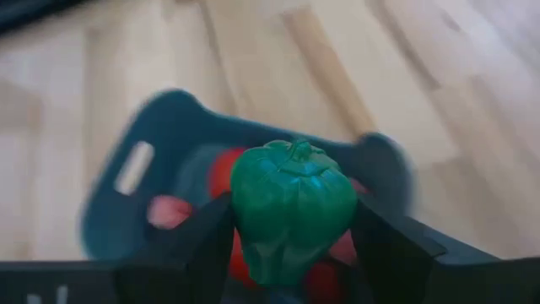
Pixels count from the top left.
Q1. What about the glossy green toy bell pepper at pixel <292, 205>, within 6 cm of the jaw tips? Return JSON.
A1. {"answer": true}

